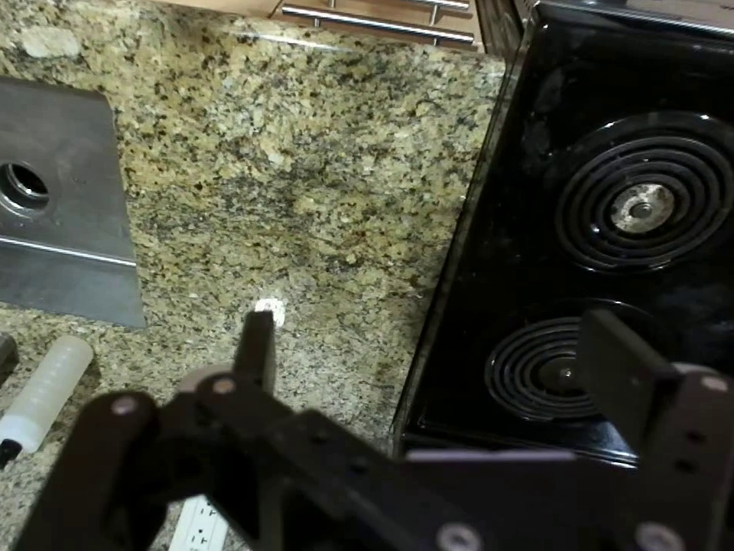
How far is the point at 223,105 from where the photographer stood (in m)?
0.56

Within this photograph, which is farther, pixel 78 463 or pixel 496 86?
pixel 496 86

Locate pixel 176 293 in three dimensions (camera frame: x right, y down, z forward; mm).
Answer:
(-260, 24, 746)

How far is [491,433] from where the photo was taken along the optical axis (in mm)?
764

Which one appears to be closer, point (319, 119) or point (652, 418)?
point (652, 418)

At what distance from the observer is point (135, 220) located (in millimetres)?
671

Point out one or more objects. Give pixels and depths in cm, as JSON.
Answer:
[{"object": "sink", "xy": [61, 130], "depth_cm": 75.3}, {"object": "granite counter", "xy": [305, 168], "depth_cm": 59.8}, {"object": "black stove", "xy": [519, 252], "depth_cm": 58.2}]

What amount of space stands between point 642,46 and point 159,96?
43.5 cm

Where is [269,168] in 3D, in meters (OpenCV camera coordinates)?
(-0.107, -0.116, 0.603)

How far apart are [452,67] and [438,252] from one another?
0.21 meters

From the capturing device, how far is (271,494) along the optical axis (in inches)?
3.75

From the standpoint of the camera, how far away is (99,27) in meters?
0.52

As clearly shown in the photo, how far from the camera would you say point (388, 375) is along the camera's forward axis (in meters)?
0.80

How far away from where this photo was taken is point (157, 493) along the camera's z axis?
4.30 inches

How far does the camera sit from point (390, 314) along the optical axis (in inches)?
28.67

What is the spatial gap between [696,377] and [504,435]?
0.67 meters

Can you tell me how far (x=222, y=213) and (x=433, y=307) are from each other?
276mm

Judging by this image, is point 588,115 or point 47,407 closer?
point 588,115
